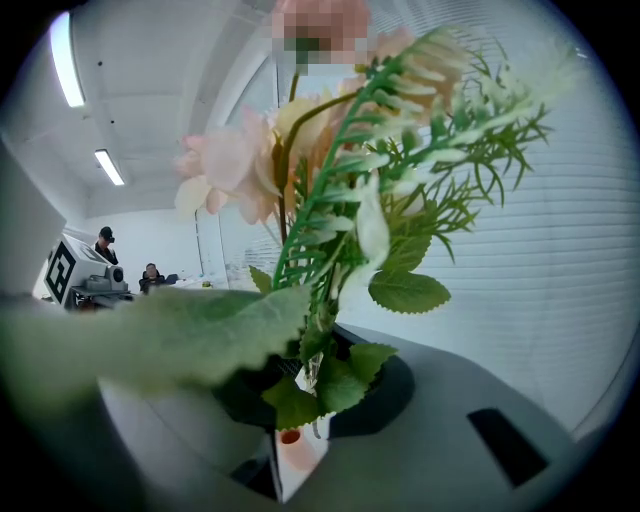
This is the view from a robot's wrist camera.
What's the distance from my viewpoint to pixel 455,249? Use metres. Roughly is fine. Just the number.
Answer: 0.2
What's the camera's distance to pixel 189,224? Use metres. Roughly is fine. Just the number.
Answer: 3.0
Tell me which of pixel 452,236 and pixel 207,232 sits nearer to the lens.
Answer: pixel 452,236
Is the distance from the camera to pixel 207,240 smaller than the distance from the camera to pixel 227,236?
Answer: No.
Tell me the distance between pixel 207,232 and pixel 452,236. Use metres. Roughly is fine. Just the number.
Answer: 2.3
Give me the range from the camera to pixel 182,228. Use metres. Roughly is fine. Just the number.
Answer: 2.9
